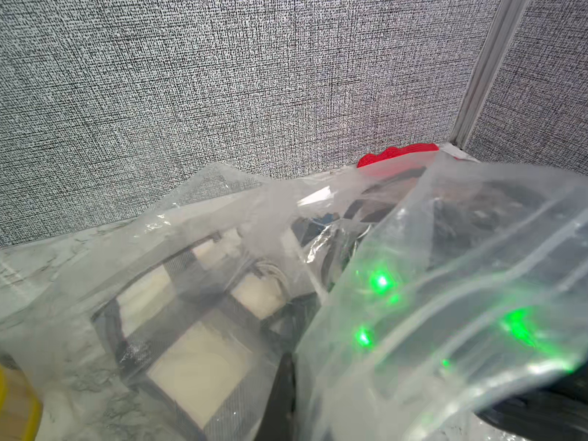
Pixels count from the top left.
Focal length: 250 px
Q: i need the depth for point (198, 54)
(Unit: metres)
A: The depth is 0.431 m.
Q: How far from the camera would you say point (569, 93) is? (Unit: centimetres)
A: 50.9 cm from the camera.
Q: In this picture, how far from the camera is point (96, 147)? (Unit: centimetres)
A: The camera is 45.7 cm from point (96, 147).
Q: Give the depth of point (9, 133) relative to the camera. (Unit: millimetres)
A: Roughly 404 mm.
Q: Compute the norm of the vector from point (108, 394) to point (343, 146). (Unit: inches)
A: About 24.5 in apart.
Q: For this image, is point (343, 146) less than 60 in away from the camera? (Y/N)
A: Y
